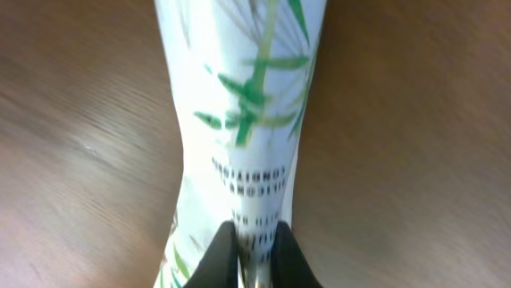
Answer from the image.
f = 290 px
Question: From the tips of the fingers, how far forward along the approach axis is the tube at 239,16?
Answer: About 2.0 cm.

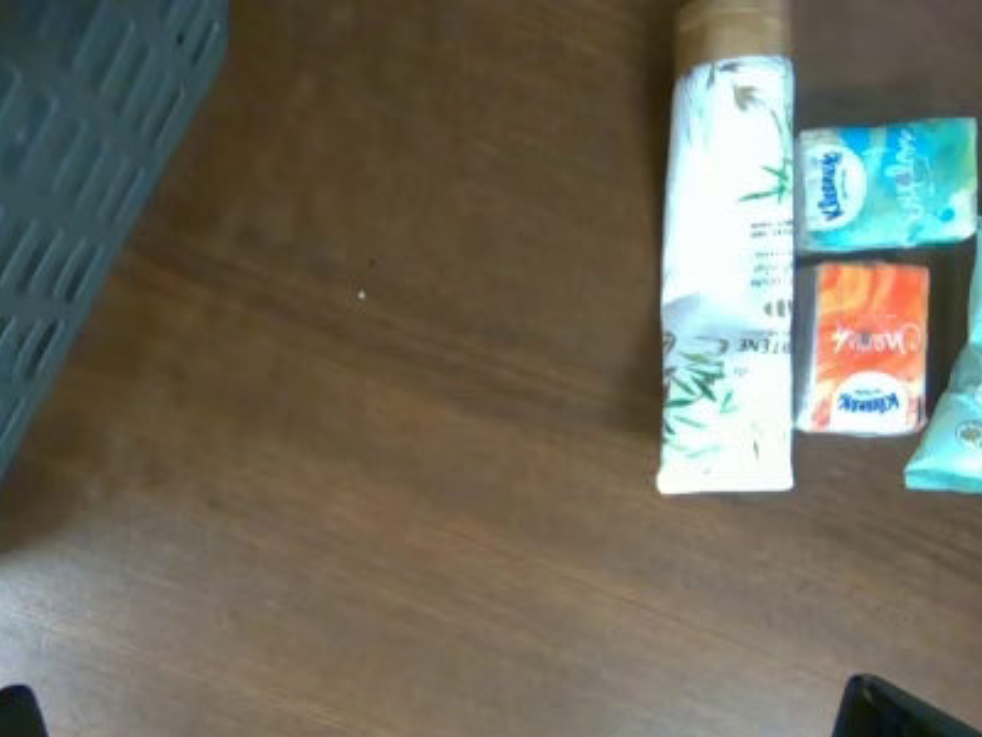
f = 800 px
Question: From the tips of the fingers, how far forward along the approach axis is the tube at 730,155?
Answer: About 27.7 cm.

